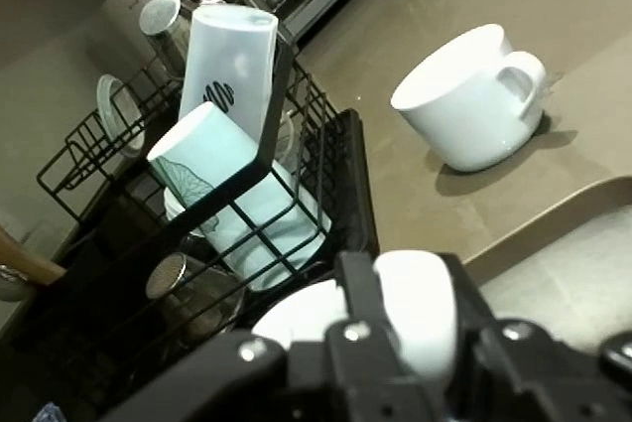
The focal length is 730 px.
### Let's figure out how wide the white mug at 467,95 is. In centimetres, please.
8.8 centimetres

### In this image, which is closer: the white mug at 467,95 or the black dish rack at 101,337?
the white mug

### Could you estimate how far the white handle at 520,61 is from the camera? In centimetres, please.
46.6 centimetres

